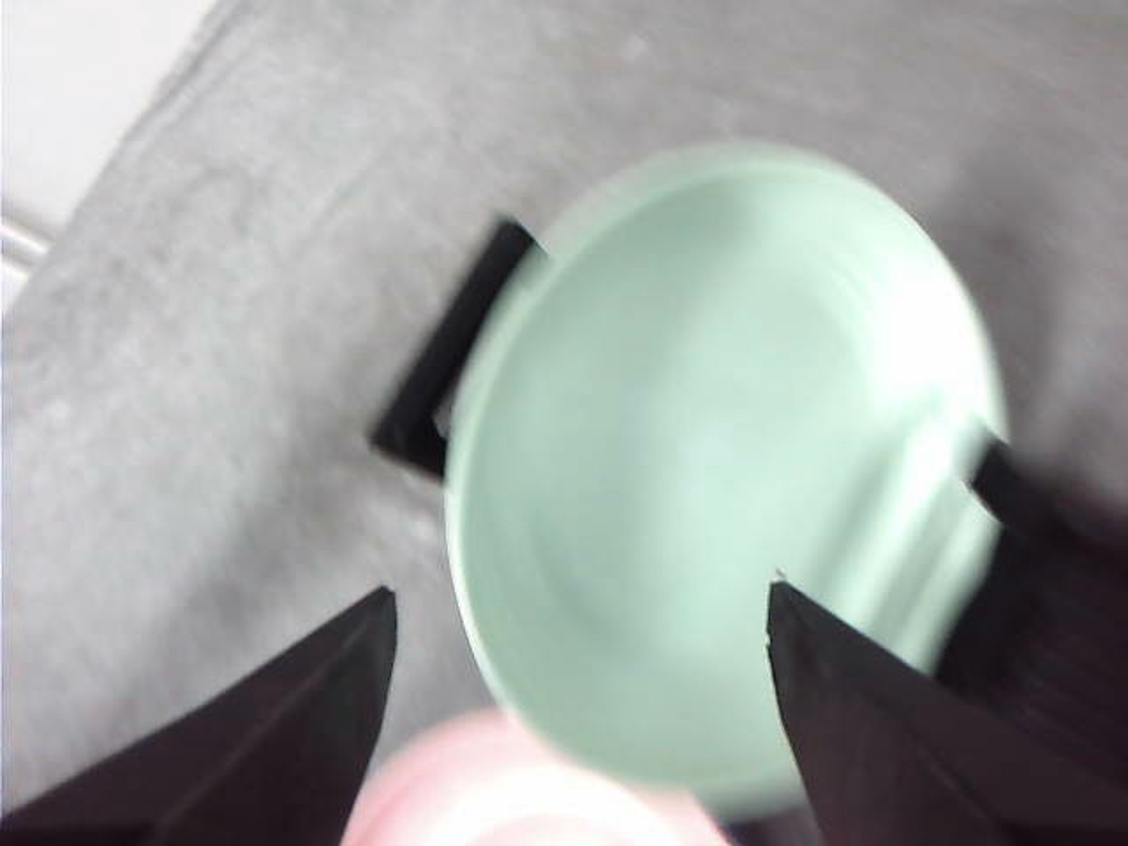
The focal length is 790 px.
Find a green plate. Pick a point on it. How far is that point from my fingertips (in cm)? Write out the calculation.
Where the fingertips would meet: at (584, 611), depth ≈ 12.3 cm
Green plate: at (723, 459), depth ≈ 27.1 cm
Forward = object depth − fingertip depth = 27.1 − 12.3 = 14.8 cm
Right of the fingertips ≈ 4.9 cm
Down from the fingertips ≈ -1.6 cm
Total distance = √(forward² + right² + down²) = √(14.8² + 4.9² + (-1.6)²) = 15.7 cm
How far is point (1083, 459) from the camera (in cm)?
29.3
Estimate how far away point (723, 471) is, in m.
0.271
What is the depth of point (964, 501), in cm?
27.4
